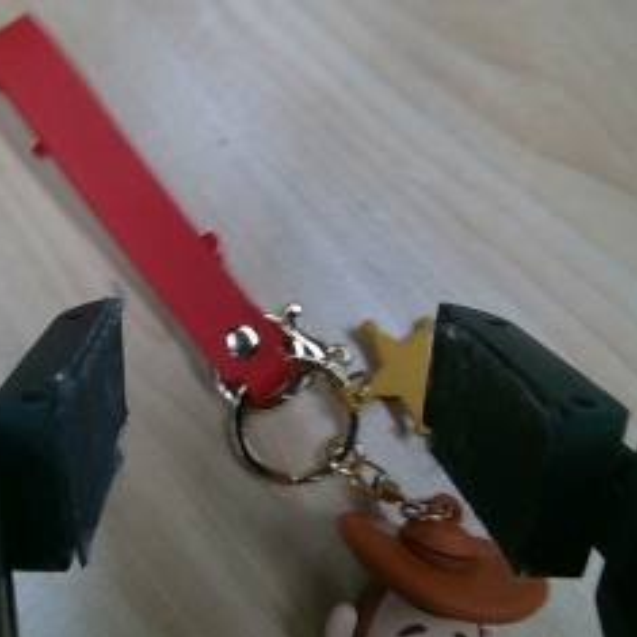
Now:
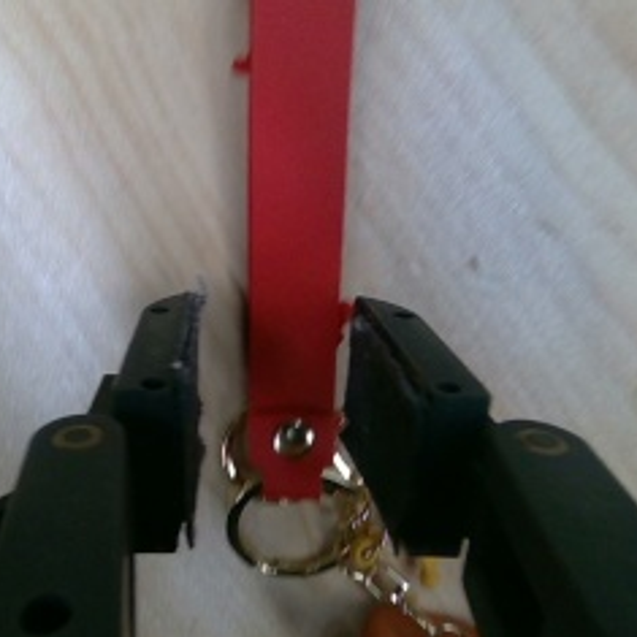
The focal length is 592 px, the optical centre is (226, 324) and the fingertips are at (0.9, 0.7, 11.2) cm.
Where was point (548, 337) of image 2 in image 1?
[437, 257]
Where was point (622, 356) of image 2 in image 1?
[499, 268]
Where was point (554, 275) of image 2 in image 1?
[426, 210]
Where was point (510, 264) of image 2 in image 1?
[391, 205]
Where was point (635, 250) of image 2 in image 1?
[479, 191]
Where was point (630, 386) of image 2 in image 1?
[514, 293]
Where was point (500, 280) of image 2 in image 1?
[387, 217]
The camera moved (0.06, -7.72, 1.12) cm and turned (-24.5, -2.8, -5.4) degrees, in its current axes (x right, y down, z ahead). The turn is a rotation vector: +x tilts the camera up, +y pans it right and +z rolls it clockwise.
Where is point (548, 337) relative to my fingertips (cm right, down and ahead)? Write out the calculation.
In image 1: (437, 257)
Lens distortion: small
With the camera's turn undone = (437, 257) rotated by (24.5, 2.8, 5.4) degrees = (525, -8)
Disparity in y = -8 - 337 = -345 px
Pixels from centre = -8 - 324 = -332 px
Depth = (focal length * move down - pixels from centre * move ahead) / disparity = (592 * (-7.72) - (-332) * 1.12) / (-345) = (-4570.24 - (-371.84)) / (-345) = -4198.4 / (-345) = 12.2 cm
Right of the camera = (x - centre x) * depth / focal length = (548 - 226) * 12.2 / 592 = 6.6 cm
Down from the camera = (y - centre y) * depth / focal length = (337 - 324) * 12.2 / 592 = 0.3 cm
Offset = (right, down, depth) - fingertips = (6.6, 0.3, 12.2) - (0.9, 0.7, 11.2) = (5.7, -0.4, 1.0) cm
If I closed now, would that point be between the fingertips? no
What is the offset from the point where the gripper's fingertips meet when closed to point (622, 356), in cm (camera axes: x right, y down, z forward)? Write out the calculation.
In image 1: (499, 268)
Lens distortion: small
With the camera's turn undone = (499, 268) rotated by (24.5, 2.8, 5.4) degrees = (595, 13)
Disparity in y = 13 - 356 = -343 px
Pixels from centre = 13 - 324 = -311 px
Depth = (focal length * move down - pixels from centre * move ahead) / disparity = (592 * (-7.72) - (-311) * 1.12) / (-343) = (-4570.24 - (-348.32)) / (-343) = -4221.92 / (-343) = 12.3 cm
Right of the camera = (x - centre x) * depth / focal length = (622 - 226) * 12.3 / 592 = 8.2 cm
Down from the camera = (y - centre y) * depth / focal length = (356 - 324) * 12.3 / 592 = 0.7 cm
Offset = (right, down, depth) - fingertips = (8.2, 0.7, 12.3) - (0.9, 0.7, 11.2) = (7.3, 0.0, 1.1) cm
If I closed now, would that point be between the fingertips? no
